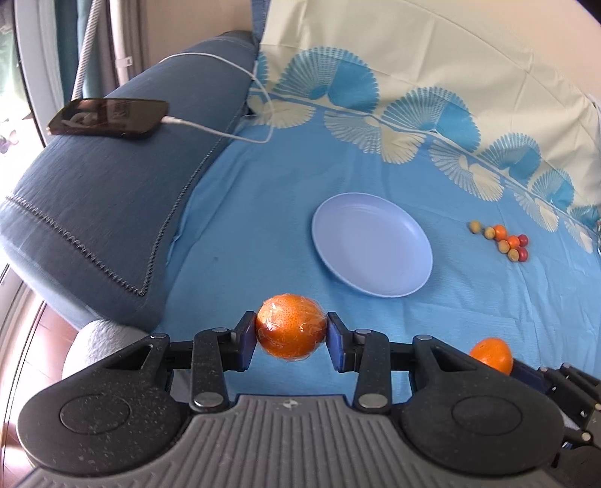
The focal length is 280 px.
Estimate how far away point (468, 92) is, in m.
0.53
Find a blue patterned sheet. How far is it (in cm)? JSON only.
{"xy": [263, 210], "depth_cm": 42.1}
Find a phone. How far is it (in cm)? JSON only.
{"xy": [109, 117], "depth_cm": 24.8}
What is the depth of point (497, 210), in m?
0.55
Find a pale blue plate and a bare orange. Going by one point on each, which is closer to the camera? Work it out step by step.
Pale blue plate: at (372, 244), depth ≈ 41.4 cm
Bare orange: at (492, 355), depth ≈ 14.1 cm
Depths: 14.1 < 41.4
Answer: bare orange
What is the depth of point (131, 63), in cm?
53.3
